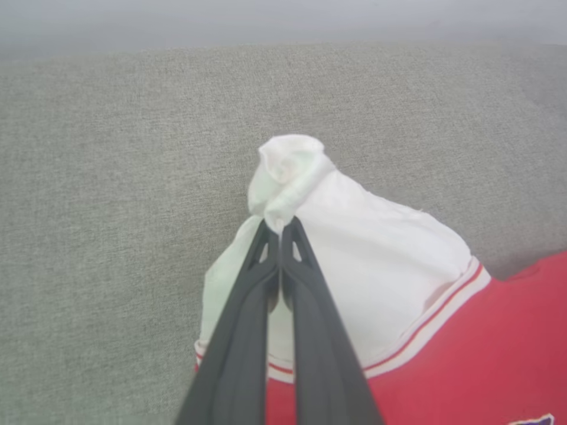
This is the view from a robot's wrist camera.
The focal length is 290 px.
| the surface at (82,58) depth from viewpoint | 23 centimetres |
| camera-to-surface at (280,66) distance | 25 centimetres |
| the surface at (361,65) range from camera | 27 centimetres |
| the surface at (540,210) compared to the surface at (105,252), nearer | the surface at (105,252) |
